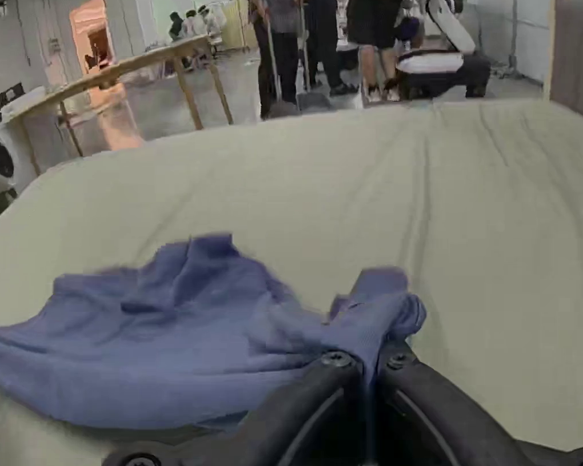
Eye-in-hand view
Along the camera's viewing axis, the spot at pixel x=543, y=253 is 32cm out.
Along the camera's viewing axis, the spot at pixel x=129, y=257 is 53cm out.
Along the camera's viewing axis, the spot at pixel x=475, y=5 is 260cm out.
